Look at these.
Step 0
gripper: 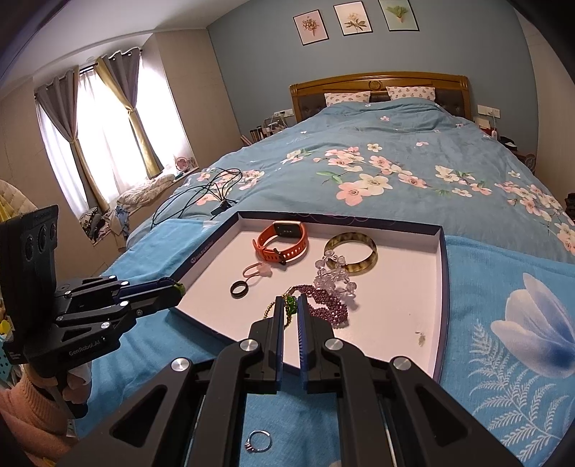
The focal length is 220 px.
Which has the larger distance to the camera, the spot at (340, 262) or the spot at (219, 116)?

spot at (219, 116)

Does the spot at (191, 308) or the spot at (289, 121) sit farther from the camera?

spot at (289, 121)

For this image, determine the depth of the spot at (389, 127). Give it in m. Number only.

1.064

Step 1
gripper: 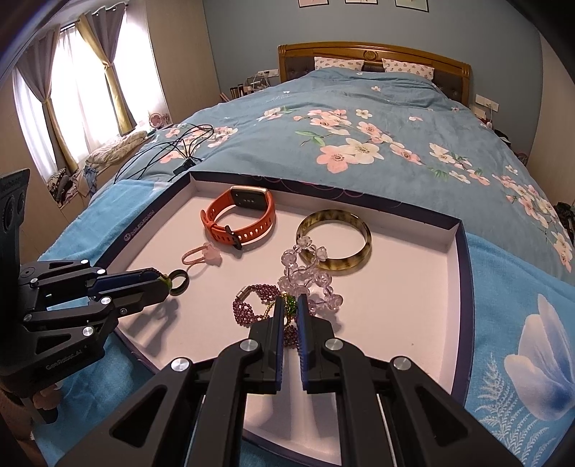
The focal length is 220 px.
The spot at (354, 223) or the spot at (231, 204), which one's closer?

spot at (354, 223)

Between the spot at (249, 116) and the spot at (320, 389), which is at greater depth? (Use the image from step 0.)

spot at (249, 116)

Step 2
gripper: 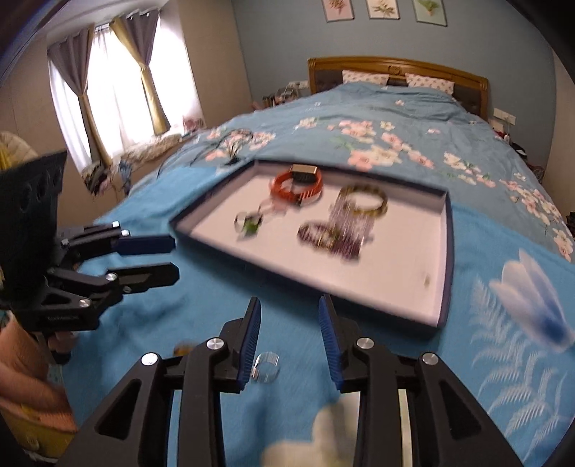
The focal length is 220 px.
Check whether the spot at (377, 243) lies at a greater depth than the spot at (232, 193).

no

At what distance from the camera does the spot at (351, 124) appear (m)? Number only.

0.649

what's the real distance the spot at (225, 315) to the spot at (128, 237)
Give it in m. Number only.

0.109

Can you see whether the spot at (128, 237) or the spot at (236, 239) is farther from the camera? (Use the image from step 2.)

spot at (236, 239)

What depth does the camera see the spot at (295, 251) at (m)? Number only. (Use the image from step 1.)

0.165

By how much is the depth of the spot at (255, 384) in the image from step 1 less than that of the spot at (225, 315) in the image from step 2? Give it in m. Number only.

0.113

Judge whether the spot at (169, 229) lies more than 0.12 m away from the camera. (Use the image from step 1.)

yes

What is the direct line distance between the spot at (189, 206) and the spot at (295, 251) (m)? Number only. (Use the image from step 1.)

0.152

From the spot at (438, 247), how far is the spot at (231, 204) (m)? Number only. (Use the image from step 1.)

0.204

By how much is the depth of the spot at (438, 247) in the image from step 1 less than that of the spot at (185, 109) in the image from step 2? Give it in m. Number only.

1.854

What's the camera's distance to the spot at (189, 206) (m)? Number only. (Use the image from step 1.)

0.240

